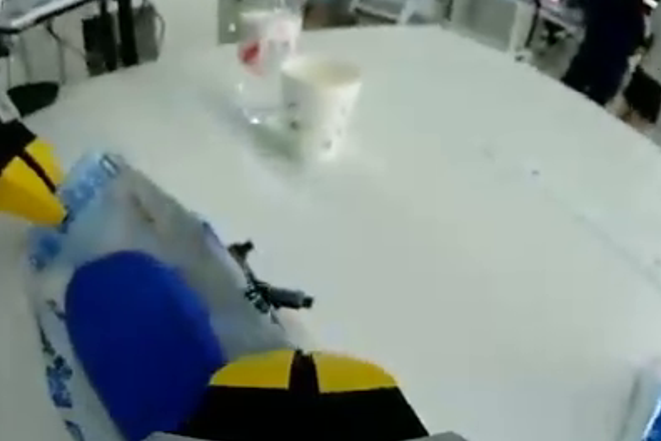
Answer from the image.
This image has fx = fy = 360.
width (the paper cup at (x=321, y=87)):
2.2 inches
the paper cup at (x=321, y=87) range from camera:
10.3 inches
